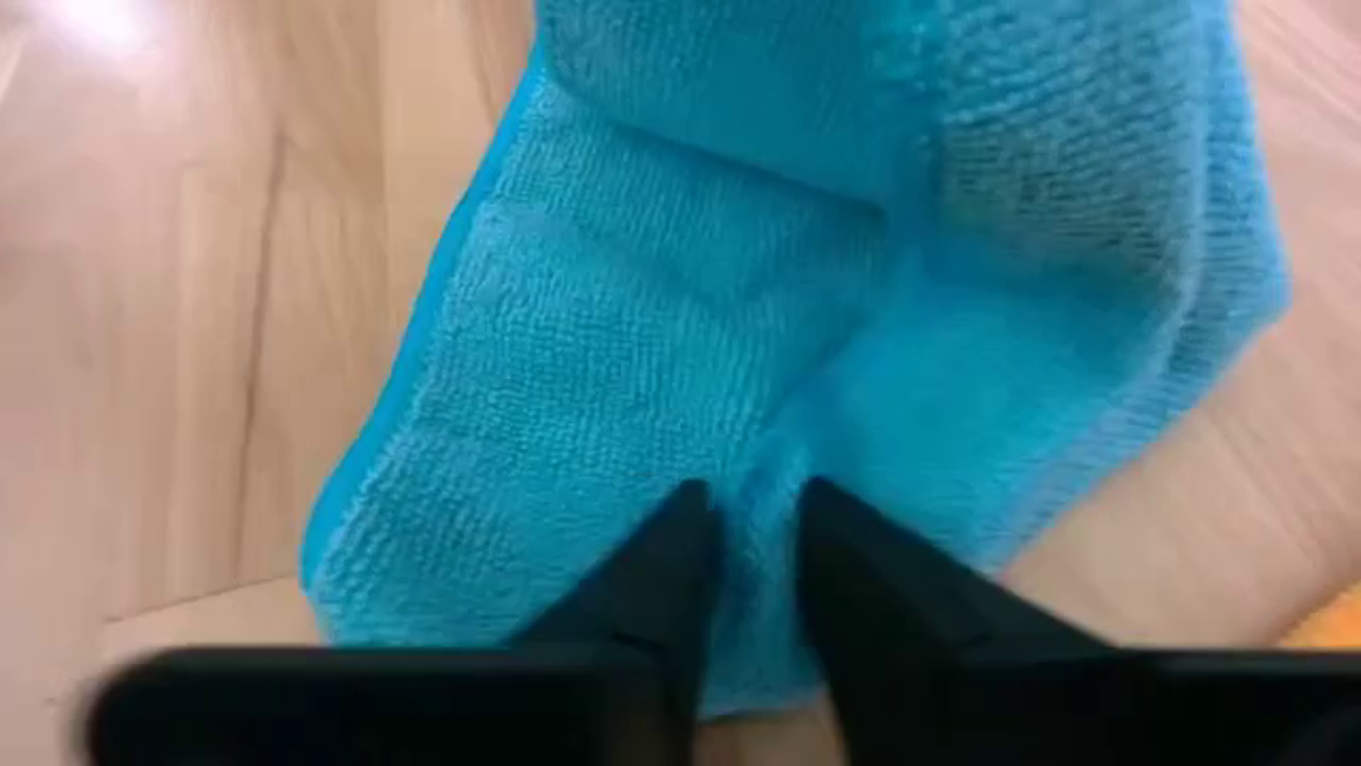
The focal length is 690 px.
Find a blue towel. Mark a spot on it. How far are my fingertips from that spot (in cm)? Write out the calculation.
Where the fingertips would meet: pixel (750, 505), depth: about 10.9 cm
Blue towel: pixel (749, 460), depth: about 11.0 cm
Forward = object depth - fingertip depth = 11.0 - 10.9 = 0.1 cm
Right of the fingertips: about 0.0 cm
Down from the fingertips: about -0.7 cm
Distance = sqrt(forward^2 + right^2 + down^2) = sqrt(0.1^2 + 0.0^2 + (-0.7)^2) = 0.7 cm
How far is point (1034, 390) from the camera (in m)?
0.10
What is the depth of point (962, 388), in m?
0.11
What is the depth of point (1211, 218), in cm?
10.1
